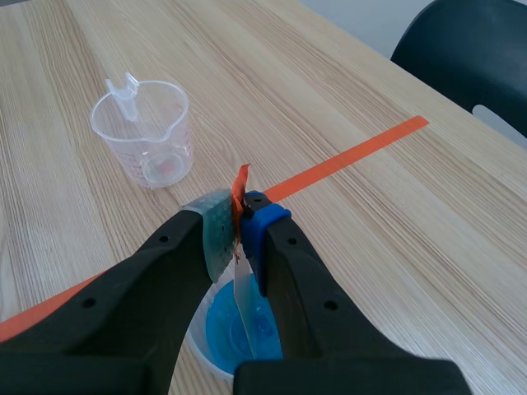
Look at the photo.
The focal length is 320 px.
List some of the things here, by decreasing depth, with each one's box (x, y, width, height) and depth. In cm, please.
1. dark chair: [391, 0, 136, 137], 50.5 cm
2. clear plastic measuring cup: [90, 72, 102, 116], 36.4 cm
3. orange tape strip: [0, 116, 428, 226], 28.4 cm

